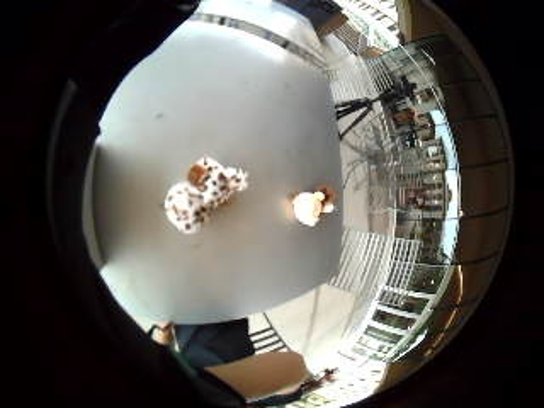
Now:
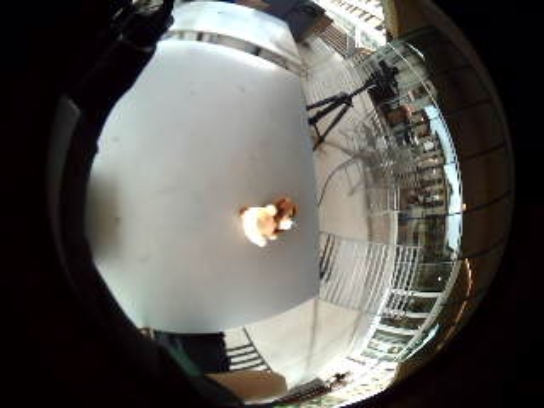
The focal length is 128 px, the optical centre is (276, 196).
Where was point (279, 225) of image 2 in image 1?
[324, 209]
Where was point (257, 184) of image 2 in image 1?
[302, 175]
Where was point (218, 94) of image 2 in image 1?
[267, 87]
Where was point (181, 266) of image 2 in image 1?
[237, 248]
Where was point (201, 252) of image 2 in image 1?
[257, 234]
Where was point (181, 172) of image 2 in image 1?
[241, 158]
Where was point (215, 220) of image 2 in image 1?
[270, 204]
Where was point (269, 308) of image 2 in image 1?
[301, 286]
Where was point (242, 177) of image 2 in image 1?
[291, 168]
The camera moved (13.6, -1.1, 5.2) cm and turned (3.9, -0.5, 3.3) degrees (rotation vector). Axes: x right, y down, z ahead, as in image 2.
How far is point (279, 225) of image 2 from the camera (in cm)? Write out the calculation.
In image 1: (324, 209)
Lens distortion: small
With the camera's turn undone = (324, 209) rotated by (-3.9, 0.5, -3.3) degrees = (327, 215)
Disparity in x = 327 - 279 = 48 px
Pixels from centre = 327 - 276 = 51 px
Depth = (focal length * move right - pixels from centre * move ahead) / disparity = (128 * 13.6 - 51 * 5.2) / 48 = (1740.8 - 265.2) / 48 = 1475.6 / 48 = 30.7 cm
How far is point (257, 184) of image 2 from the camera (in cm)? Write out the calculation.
In image 1: (302, 175)
Lens distortion: small
With the camera's turn undone = (302, 175) rotated by (-3.9, 0.5, -3.3) degrees = (302, 182)
Disparity in x = 302 - 257 = 45 px
Pixels from centre = 302 - 276 = 26 px
Depth = (focal length * move right - pixels from centre * move ahead) / disparity = (128 * 13.6 - 26 * 5.2) / 45 = (1740.8 - 135.2) / 45 = 1605.6 / 45 = 35.7 cm
